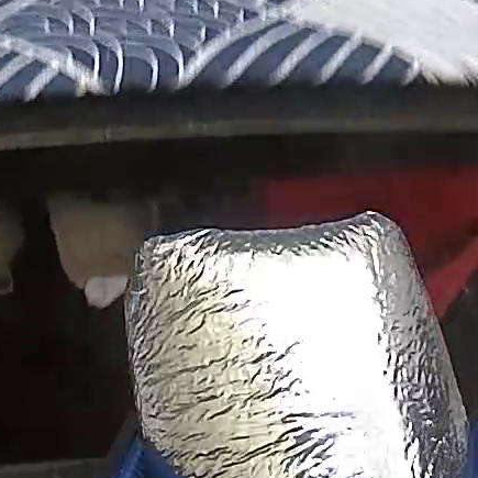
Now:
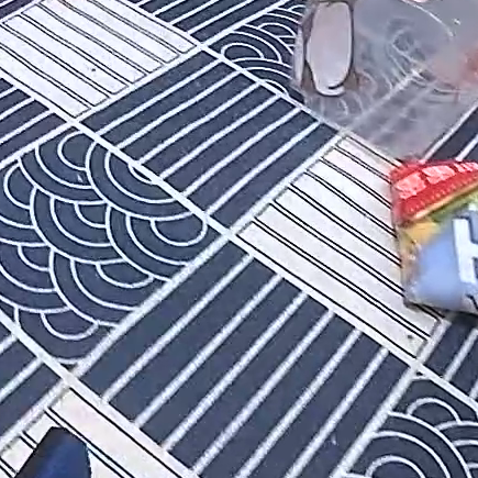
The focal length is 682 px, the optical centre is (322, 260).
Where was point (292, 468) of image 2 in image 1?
out of view
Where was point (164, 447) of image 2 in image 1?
out of view
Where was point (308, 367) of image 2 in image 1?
out of view
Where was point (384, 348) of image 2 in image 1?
out of view
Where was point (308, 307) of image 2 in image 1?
out of view
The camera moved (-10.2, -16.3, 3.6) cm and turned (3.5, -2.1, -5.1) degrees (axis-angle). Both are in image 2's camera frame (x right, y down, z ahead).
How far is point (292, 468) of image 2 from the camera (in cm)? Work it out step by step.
Match in image 1: out of view, so can't triangulate
Depth by eye ≈ 20.2 cm
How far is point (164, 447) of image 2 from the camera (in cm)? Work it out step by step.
Match in image 1: out of view, so can't triangulate
Depth by eye ≈ 19.6 cm
